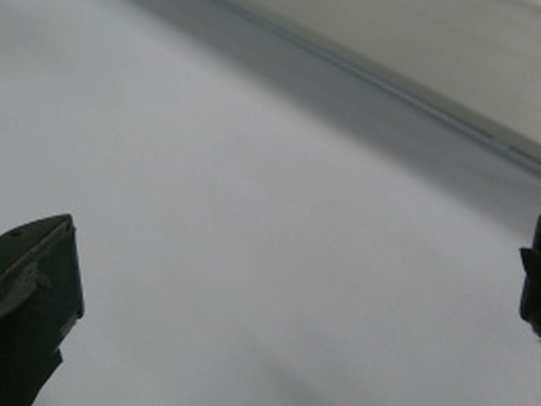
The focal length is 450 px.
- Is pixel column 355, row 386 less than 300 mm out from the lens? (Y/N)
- Y
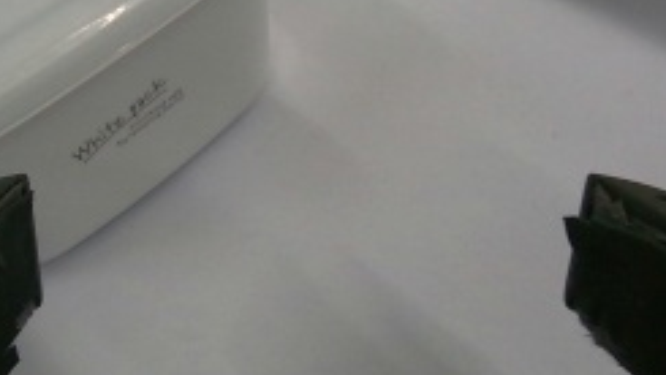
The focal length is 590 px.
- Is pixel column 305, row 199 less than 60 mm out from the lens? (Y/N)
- N
